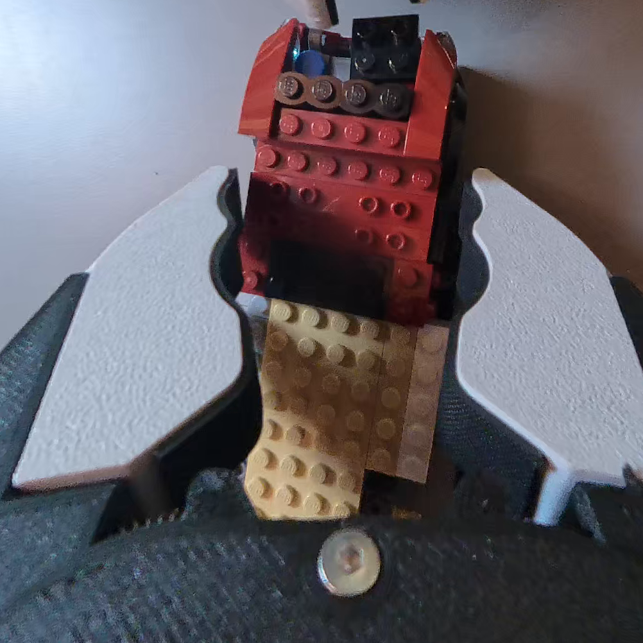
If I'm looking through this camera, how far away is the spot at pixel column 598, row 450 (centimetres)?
6.7

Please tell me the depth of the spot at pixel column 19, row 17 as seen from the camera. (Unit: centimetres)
17.0

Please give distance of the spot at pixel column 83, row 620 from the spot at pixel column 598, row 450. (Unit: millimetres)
58

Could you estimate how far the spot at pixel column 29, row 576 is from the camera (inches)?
2.4

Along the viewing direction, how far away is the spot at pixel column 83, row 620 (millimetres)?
54

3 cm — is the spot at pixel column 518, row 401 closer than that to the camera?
No.

